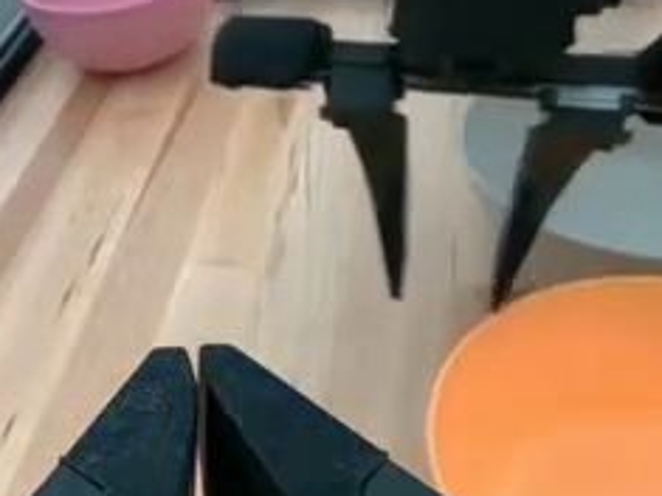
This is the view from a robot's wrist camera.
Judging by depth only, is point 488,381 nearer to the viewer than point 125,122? Yes.
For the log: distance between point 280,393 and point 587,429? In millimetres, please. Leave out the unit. 347
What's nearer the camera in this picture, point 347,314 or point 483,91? point 483,91
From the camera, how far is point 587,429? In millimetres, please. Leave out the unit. 415
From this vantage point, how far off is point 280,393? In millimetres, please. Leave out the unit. 91
